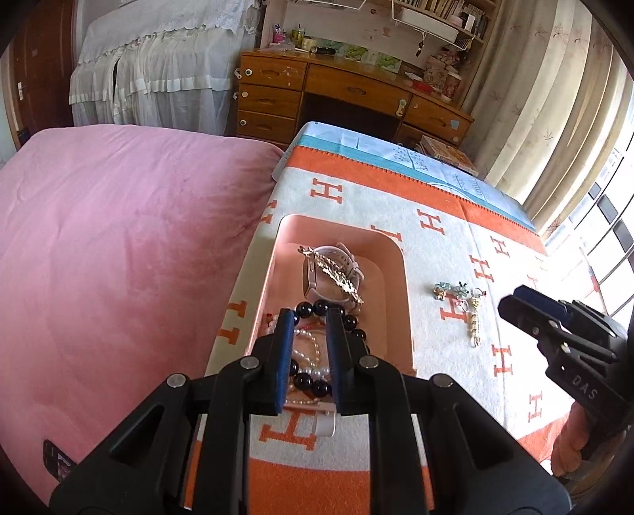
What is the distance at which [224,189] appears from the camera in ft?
1.649

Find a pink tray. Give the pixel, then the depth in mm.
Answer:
(396,253), 244 mm

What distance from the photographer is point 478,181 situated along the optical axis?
0.522 m

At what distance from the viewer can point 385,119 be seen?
1.038 metres

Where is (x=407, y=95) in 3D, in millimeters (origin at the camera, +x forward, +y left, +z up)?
(899, -448, 707)

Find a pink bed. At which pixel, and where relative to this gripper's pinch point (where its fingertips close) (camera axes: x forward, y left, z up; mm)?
(118,246), offset (235, 374, 39)

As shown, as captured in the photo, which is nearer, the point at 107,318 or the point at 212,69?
the point at 107,318

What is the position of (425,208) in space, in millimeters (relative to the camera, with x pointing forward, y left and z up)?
(375, -193, 67)

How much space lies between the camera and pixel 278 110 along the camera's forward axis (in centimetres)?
109.8

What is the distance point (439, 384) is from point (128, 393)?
38.7 centimetres

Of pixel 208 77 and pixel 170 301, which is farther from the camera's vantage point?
pixel 208 77

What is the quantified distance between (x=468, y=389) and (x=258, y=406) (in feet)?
0.844

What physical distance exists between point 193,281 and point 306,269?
0.762 ft

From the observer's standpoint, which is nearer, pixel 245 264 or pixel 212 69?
pixel 245 264

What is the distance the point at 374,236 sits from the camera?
25.4 cm

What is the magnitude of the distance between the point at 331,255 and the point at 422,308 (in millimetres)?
124

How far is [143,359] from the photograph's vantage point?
268mm

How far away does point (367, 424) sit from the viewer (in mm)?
170

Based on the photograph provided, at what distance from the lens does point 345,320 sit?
8.44 inches

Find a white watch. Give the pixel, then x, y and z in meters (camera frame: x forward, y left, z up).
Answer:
(340, 258), at (0.260, -0.032, -0.010)
